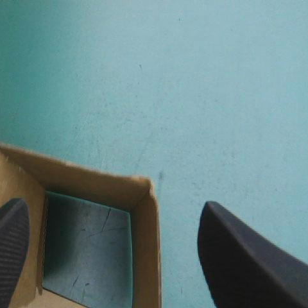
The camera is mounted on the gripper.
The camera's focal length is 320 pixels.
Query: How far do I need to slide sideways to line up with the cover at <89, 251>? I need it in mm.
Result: Left by 26 millimeters.
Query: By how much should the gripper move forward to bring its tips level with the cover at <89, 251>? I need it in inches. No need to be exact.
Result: About 7 inches.
